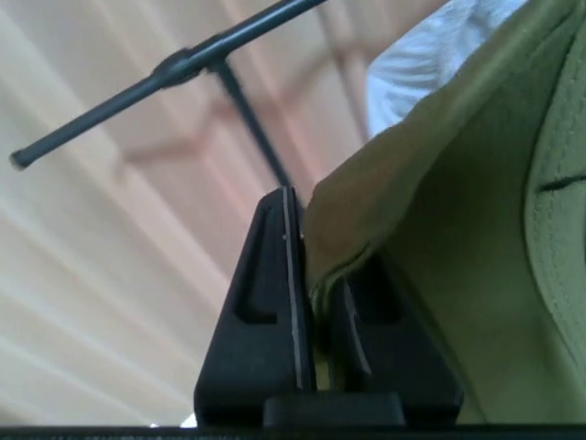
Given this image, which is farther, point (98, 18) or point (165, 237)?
point (165, 237)

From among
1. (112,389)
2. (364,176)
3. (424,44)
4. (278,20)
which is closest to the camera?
(364,176)

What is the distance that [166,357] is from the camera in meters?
1.076

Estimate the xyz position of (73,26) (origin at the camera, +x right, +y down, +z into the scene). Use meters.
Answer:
(-0.322, -0.284, 0.571)

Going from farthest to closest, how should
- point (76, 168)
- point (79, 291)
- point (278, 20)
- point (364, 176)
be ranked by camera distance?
point (79, 291)
point (76, 168)
point (278, 20)
point (364, 176)

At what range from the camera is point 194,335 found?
105.2 centimetres

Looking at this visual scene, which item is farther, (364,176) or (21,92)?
(21,92)

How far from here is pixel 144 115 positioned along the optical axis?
26.30 inches

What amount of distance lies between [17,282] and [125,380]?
45.2cm

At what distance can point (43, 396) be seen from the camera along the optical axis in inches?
42.89

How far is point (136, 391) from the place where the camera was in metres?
1.160

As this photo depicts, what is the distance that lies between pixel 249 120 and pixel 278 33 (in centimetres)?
20.7

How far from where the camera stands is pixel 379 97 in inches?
26.19

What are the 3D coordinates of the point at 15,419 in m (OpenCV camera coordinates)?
(-0.800, 0.576, 1.111)

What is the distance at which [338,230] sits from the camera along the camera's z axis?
99 mm

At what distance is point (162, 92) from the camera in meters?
0.665

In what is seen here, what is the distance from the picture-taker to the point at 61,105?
0.621 metres

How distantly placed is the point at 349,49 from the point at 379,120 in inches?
4.92

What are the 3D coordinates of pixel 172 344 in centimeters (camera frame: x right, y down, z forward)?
(-31.9, 32.6, 104.5)

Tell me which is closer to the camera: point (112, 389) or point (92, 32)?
point (92, 32)

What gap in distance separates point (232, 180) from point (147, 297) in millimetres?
361

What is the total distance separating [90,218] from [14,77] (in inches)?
10.89

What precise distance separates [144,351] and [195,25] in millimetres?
817
